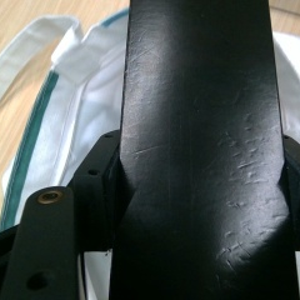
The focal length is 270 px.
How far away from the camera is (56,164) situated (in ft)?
0.67

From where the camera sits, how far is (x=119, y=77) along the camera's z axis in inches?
9.07

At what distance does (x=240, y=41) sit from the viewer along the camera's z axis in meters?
0.10

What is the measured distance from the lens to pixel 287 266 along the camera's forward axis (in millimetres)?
72

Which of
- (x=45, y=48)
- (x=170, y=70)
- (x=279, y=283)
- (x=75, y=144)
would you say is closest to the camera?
(x=279, y=283)

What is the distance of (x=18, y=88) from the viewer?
306 millimetres

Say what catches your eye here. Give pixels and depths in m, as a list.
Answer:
- long black box (199,125): 0.088 m

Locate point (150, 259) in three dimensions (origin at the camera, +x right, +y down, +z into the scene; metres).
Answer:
(0.000, 0.031, 0.077)

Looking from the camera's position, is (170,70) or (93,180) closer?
(93,180)

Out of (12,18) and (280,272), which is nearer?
(280,272)

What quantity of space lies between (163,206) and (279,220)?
0.03 m

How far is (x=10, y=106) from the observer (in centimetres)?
30.3

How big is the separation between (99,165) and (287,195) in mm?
57

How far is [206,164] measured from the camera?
0.08 meters

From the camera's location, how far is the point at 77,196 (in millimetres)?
77

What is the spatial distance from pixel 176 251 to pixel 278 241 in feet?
0.10

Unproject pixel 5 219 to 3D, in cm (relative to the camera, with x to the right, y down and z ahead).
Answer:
(-9.5, 4.6, 18.8)

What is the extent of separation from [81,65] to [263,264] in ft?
0.58
